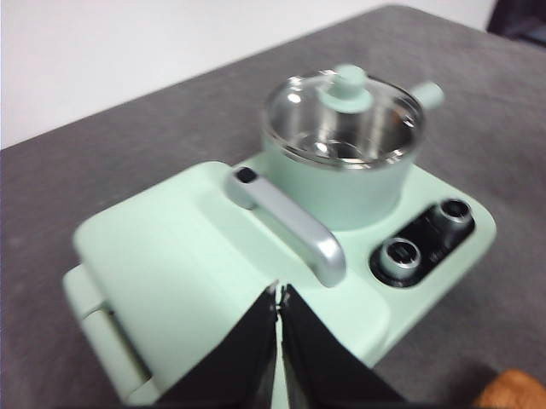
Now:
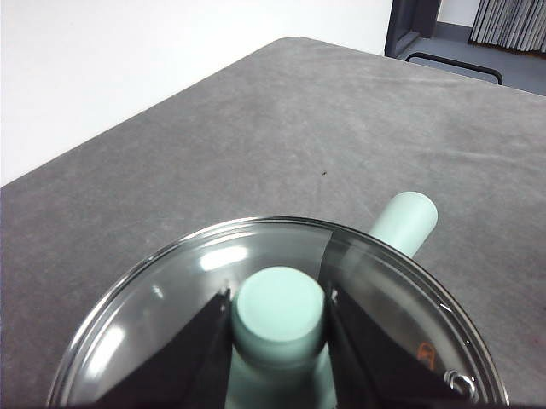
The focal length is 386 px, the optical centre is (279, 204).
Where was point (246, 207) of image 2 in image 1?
hidden
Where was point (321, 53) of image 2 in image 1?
[415, 18]
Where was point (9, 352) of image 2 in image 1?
[205, 146]
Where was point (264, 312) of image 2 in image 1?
[342, 70]
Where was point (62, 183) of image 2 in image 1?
[228, 79]
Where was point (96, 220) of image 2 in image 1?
[247, 99]
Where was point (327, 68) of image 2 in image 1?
[416, 30]
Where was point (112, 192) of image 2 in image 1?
[256, 87]
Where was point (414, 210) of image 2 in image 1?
[426, 88]
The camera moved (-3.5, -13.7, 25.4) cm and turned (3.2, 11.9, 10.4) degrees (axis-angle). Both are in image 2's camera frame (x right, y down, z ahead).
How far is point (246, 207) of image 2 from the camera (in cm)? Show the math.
Same point in image 1: hidden, so can't triangulate
Depth ≈ 41.6 cm
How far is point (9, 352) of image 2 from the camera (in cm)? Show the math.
Same point in image 1: (205, 146)
Lens distortion: small
Corrected for the turn = (205, 146) rotated by (-3.2, -11.9, -10.4) degrees = (110, 187)
Parallax in y = 187 - 352 = -165 px
Pixels from centre = 187 - 204 = -17 px
Depth = (focal length × move down - pixels from centre × move ahead) / parallax = (386 × (-13.7) - (-17) × 25.4) / (-165) = (-5288.2 - (-431.8)) / (-165) = -4856.4 / (-165) = 29.4 cm
